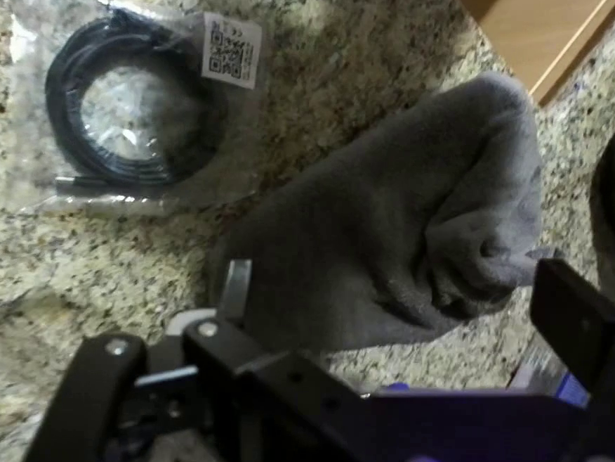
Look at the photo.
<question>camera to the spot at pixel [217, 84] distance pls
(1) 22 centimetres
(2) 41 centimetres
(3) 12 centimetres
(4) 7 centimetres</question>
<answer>2</answer>
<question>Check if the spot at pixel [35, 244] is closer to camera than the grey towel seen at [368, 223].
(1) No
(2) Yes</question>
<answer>2</answer>
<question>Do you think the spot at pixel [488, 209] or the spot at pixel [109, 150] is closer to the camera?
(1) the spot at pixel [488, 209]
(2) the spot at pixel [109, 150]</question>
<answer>2</answer>
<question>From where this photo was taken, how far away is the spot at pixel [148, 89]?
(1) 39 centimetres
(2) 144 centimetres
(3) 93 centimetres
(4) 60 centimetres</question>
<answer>1</answer>
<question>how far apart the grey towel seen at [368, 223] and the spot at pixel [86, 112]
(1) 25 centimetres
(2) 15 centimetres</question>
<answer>1</answer>
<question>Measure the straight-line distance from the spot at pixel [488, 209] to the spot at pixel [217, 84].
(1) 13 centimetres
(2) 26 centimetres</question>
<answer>2</answer>
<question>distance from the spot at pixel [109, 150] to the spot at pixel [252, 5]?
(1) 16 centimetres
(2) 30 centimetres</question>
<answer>1</answer>
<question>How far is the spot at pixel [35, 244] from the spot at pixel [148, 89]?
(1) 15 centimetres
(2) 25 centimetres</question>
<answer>1</answer>
